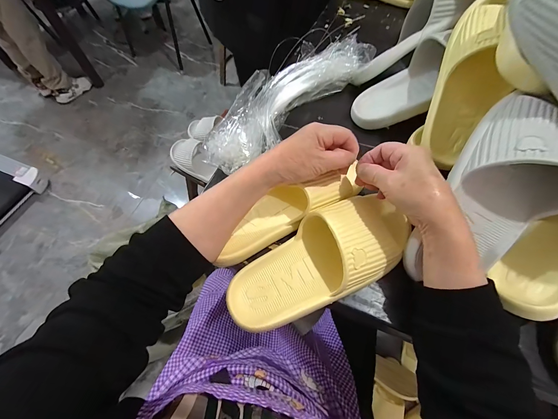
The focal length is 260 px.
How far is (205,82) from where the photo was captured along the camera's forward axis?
2010 mm

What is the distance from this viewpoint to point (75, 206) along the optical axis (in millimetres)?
1459

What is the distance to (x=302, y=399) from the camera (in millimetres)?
391

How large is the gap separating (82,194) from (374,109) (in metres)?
1.801

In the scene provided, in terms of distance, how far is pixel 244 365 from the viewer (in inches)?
16.50

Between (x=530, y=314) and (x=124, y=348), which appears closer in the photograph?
(x=124, y=348)

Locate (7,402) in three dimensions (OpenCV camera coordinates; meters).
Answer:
(-0.177, 0.125, 0.167)

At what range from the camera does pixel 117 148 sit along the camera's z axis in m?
1.794

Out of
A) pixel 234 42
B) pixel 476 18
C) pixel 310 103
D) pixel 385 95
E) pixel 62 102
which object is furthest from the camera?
pixel 62 102

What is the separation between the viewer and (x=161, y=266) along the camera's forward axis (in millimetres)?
260

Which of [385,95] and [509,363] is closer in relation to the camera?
[509,363]

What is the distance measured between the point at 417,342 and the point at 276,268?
0.175m

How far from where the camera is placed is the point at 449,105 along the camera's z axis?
369 millimetres

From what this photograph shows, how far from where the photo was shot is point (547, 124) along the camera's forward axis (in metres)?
0.261

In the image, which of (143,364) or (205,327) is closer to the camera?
(143,364)

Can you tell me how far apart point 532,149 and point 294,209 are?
264 mm

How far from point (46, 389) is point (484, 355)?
37.0cm

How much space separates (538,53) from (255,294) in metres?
0.395

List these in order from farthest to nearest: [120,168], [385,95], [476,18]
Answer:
[120,168], [385,95], [476,18]

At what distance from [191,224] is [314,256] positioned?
16.3 cm

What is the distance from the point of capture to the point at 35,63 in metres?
1.924

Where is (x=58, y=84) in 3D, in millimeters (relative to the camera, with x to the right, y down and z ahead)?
(-1739, -984, 2019)

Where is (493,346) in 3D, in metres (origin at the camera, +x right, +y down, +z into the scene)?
(0.204, 0.131, 0.244)
